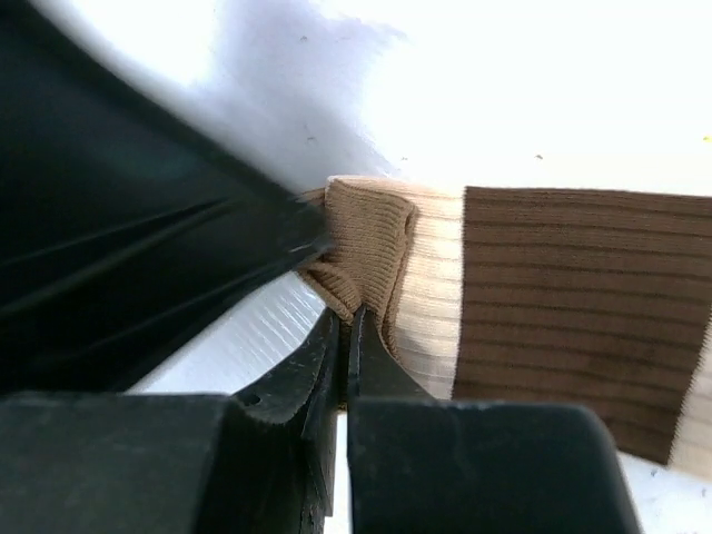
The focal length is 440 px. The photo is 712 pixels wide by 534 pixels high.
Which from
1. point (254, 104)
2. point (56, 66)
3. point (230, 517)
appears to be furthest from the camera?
point (254, 104)

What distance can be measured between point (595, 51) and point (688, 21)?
2.2 cm

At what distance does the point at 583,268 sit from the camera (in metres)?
0.12

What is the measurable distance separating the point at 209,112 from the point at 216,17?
0.03 meters

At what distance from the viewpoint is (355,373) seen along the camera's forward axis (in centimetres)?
9.0

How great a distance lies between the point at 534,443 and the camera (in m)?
0.03

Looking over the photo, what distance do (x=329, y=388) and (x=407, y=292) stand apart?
65mm

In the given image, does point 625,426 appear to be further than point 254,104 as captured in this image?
No

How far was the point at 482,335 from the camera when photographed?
0.441 ft

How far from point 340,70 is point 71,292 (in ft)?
0.35

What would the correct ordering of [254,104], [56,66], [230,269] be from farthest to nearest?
[254,104] → [230,269] → [56,66]

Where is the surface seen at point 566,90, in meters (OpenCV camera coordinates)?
(0.059, -0.051, 0.126)

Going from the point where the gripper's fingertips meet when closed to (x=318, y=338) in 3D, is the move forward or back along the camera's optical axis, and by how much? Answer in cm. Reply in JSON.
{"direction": "back", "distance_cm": 3.8}

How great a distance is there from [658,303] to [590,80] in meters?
0.07

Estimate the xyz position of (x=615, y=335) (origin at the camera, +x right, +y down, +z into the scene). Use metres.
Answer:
(0.071, 0.020, 0.123)

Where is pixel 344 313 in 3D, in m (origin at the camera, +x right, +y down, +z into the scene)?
(-0.006, 0.015, 0.133)

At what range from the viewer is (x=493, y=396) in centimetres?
13.5

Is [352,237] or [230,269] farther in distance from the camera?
[352,237]

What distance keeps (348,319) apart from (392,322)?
0.02 m

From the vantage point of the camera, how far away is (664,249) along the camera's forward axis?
0.390 feet

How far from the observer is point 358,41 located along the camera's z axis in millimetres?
143

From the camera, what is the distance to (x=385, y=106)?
14.3 cm

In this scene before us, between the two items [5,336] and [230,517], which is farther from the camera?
[5,336]

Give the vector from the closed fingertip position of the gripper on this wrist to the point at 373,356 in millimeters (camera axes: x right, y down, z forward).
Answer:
(7, 2, -50)

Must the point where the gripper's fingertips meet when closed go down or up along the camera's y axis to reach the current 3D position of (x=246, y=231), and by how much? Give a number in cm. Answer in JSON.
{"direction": "up", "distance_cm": 2.6}

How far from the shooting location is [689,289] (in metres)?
0.12

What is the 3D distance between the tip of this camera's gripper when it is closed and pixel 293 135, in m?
0.07
